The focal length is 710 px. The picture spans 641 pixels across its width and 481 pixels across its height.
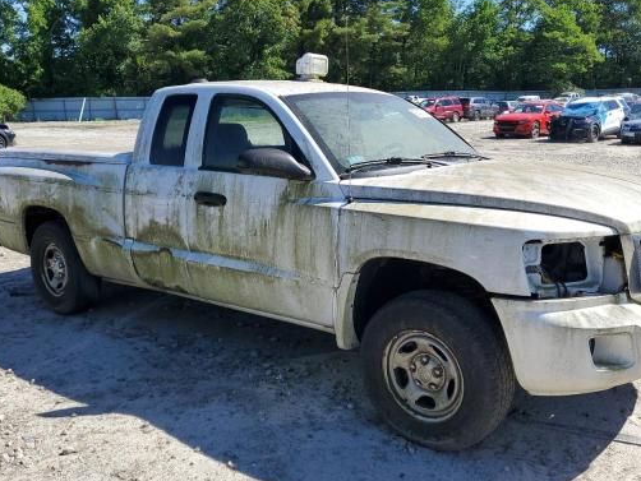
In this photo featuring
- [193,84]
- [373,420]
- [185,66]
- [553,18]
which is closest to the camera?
[373,420]

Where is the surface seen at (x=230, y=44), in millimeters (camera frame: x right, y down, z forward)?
(-7065, -15465, 55858)

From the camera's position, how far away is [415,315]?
3580mm

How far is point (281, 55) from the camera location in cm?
5849

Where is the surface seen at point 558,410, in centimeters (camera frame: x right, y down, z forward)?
(141, 100, 412)

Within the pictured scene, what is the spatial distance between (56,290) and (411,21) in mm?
74179

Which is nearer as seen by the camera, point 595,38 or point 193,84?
point 193,84

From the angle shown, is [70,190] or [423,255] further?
[70,190]

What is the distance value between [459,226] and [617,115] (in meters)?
28.2

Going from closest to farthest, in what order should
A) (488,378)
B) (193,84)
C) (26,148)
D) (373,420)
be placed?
(488,378)
(373,420)
(193,84)
(26,148)

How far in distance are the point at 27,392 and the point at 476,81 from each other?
73.2 m

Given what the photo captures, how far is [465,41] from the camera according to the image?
71.0 meters

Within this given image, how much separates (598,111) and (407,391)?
26696 millimetres

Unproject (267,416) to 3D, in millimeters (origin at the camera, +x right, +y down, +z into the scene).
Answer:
(-308, 1028, 4120)

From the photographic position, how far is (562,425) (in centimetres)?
393

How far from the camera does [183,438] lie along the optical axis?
3904 millimetres

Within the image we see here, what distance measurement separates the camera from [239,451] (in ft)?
12.3

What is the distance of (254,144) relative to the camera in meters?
4.57

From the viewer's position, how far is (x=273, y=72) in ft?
184

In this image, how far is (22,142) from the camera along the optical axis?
97.7ft

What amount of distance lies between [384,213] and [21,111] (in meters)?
53.6

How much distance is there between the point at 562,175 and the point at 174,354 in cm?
295
